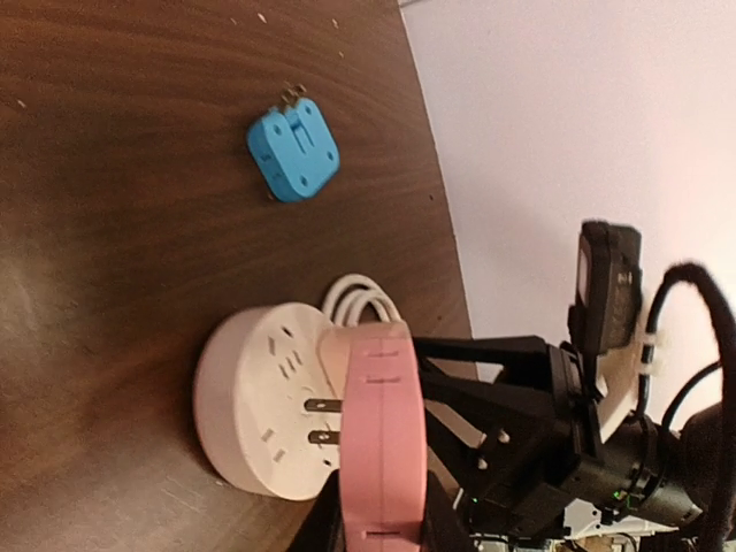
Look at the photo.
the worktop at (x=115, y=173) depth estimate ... 13.5 centimeters.
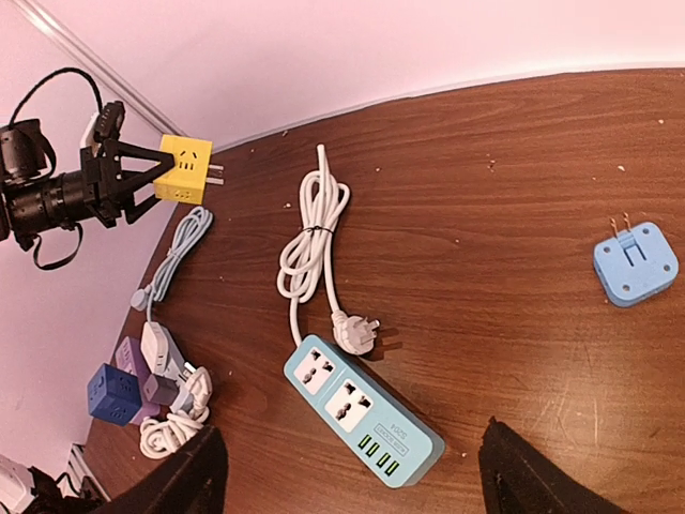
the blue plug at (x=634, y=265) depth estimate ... 21.9 centimeters.
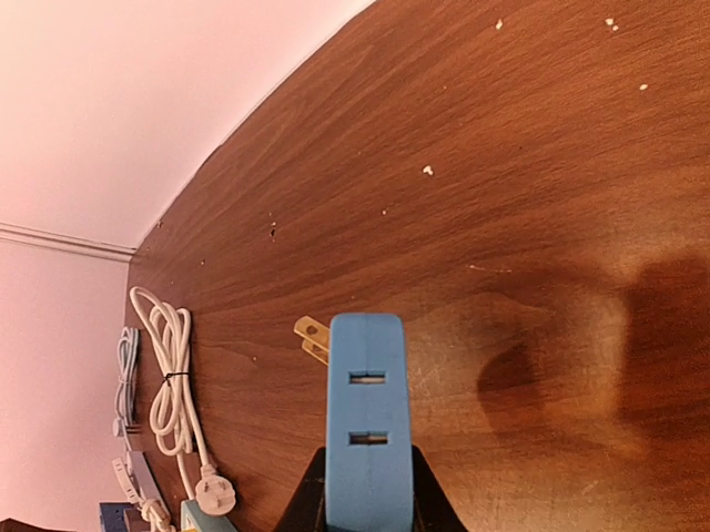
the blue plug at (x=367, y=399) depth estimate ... 7.0 centimeters.
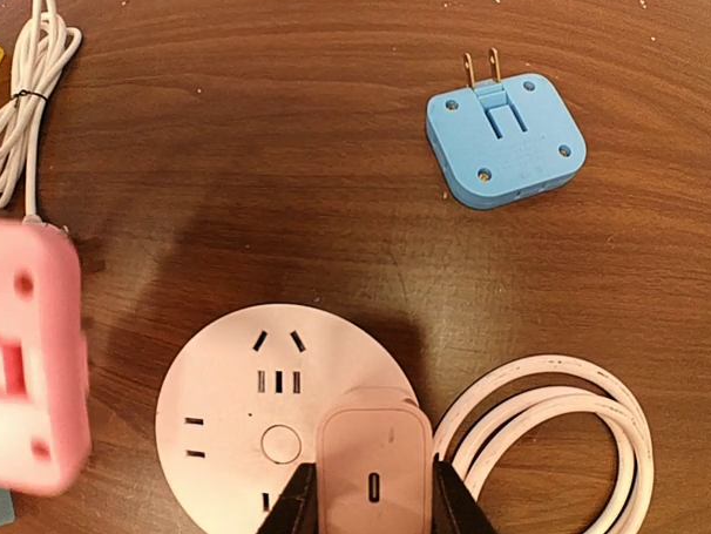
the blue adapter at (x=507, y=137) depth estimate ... 15.5 centimeters.
